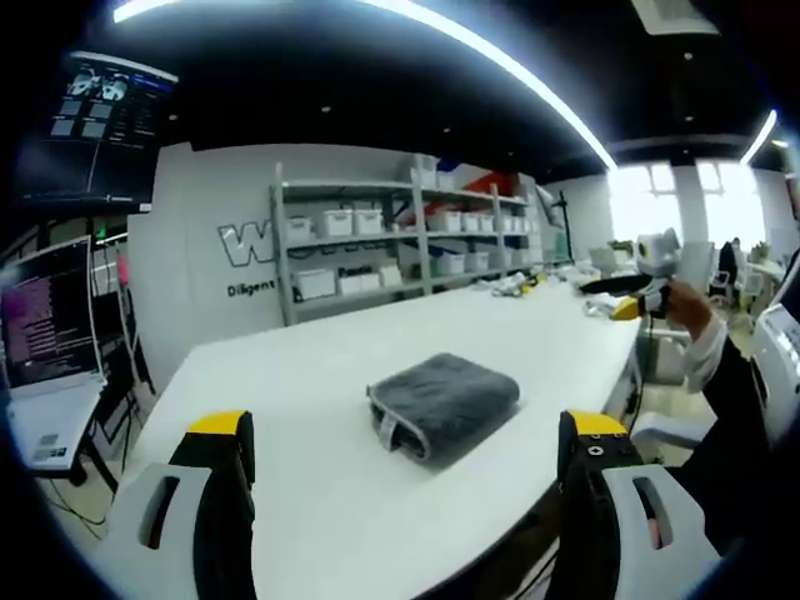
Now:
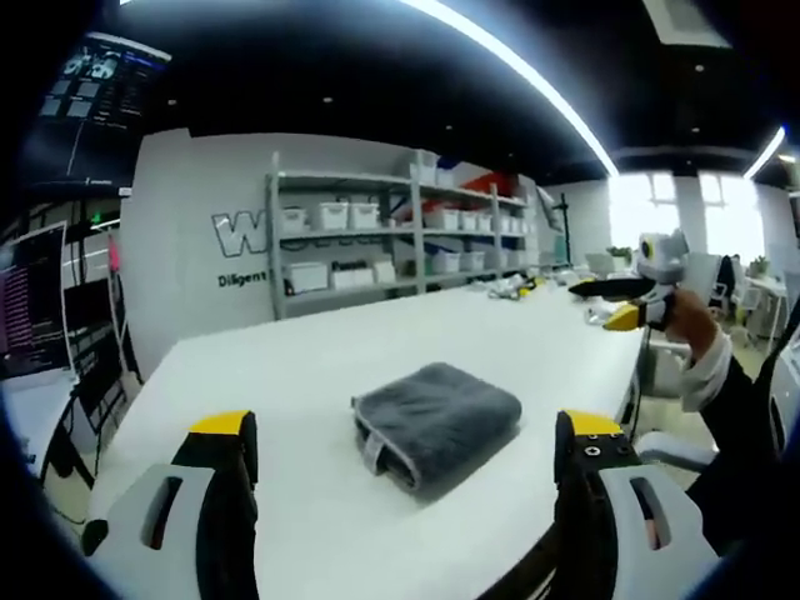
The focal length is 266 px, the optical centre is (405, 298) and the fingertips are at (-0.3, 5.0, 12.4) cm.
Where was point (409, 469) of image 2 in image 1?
[419, 440]
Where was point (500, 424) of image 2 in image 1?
[501, 402]
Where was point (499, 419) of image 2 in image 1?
[500, 398]
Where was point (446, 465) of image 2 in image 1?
[453, 437]
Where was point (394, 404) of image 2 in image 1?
[406, 388]
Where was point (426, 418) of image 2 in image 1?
[435, 397]
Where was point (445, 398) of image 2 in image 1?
[451, 381]
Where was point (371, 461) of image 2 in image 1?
[386, 439]
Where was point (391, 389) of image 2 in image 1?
[403, 376]
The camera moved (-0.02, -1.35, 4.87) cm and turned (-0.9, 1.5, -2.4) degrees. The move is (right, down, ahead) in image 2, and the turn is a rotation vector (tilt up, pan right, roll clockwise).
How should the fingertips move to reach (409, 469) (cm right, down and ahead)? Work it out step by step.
In image 1: (419, 440)
Lens distortion: too large to triangulate
Depth by eye ~ 23.9 cm
Right of the camera ~ 0.5 cm
Down from the camera ~ 18.1 cm
From the fingertips = (right, down, depth) - fingertips = (0.5, 18.1, 23.9) - (-0.3, 5.0, 12.4) = (0.8, 13.1, 11.5) cm
Between the fingers? no
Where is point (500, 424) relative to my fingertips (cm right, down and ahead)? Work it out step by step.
In image 1: (501, 402)
Lens distortion: too large to triangulate
Depth by eye ~ 29.2 cm
Right of the camera ~ 12.1 cm
Down from the camera ~ 15.9 cm
From the fingertips = (right, down, depth) - fingertips = (12.1, 15.9, 29.2) - (-0.3, 5.0, 12.4) = (12.4, 10.9, 16.8) cm
Between the fingers? no
